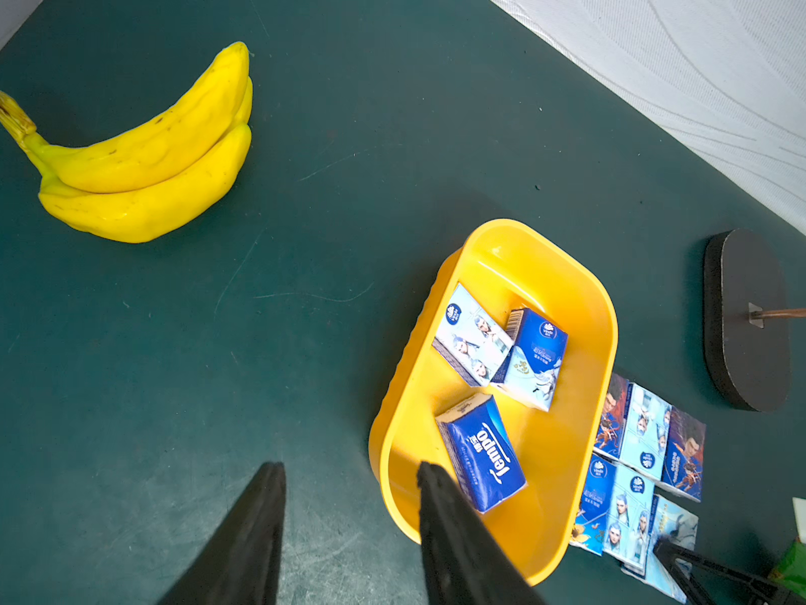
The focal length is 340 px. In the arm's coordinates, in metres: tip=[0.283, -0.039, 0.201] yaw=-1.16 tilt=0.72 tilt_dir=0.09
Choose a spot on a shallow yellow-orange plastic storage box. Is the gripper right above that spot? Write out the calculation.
Shallow yellow-orange plastic storage box: at (519, 231)
Going straight down, the gripper lands at: (291, 411)
Error right in the picture ≈ 0.184 m
Error up in the picture ≈ 0.139 m
Picture right, in the arm's axes = (cos(yaw), sin(yaw)) = (cos(-1.16), sin(-1.16)) = (0.399, -0.917)
Picture up, in the arm's axes = (-sin(yaw), cos(yaw)) = (0.917, 0.399)
Move = error right * picture right + error up * picture up = 0.184 * (0.399, -0.917) + 0.139 * (0.917, 0.399) = (0.201, -0.113) m
Target = tip + move = (0.283, -0.039) + (0.201, -0.113) = (0.484, -0.152) m
Distance to move = sqrt(0.201^2 + (-0.113)^2) = 0.231 m
Lined up (within 0.02 m)? 0.231 >= 0.02, so no
